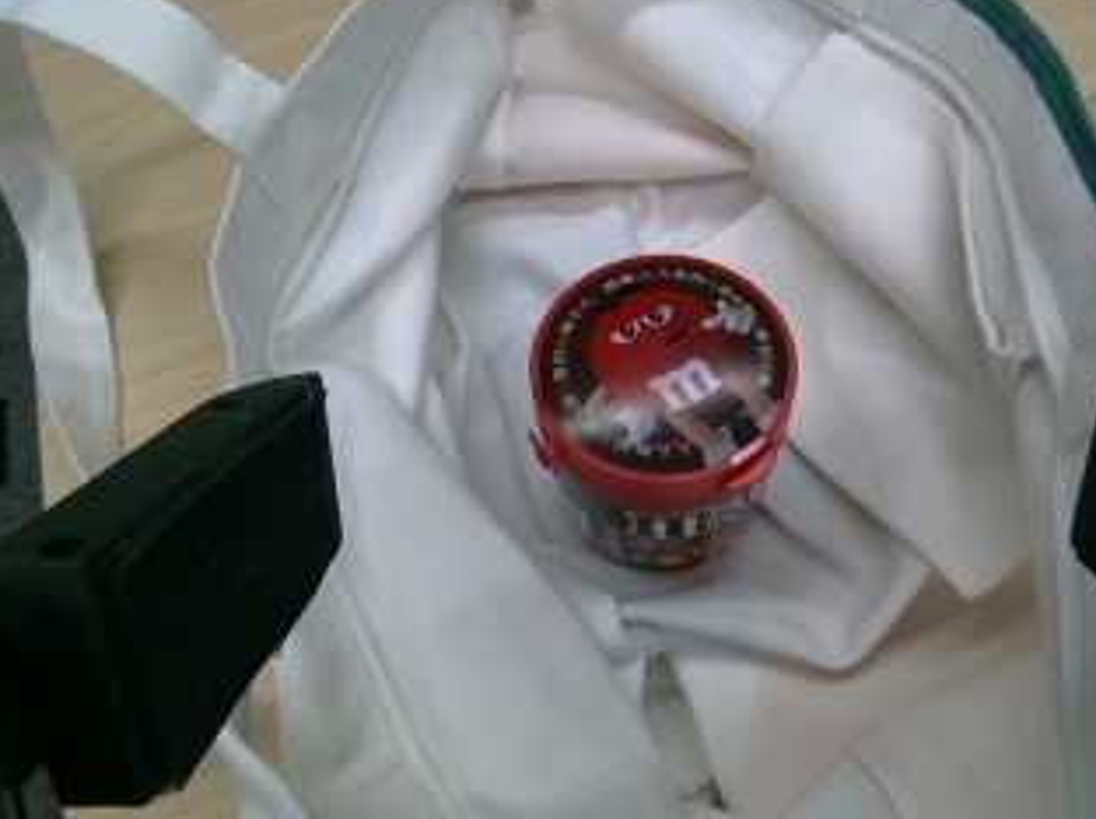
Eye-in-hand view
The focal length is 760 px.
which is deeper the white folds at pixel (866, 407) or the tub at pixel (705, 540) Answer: the white folds
